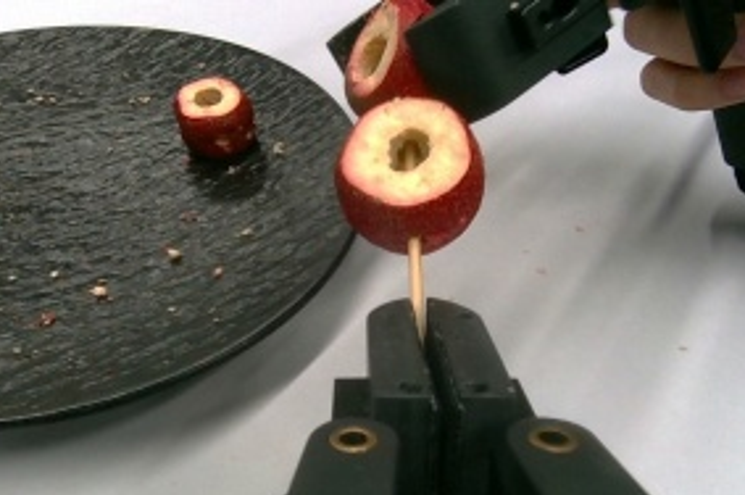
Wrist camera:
required jaw opening for the red cored fruit seen at <409, 177> - 0.026 meters
estimated depth of the black plate seen at <6, 185> - 0.204 meters
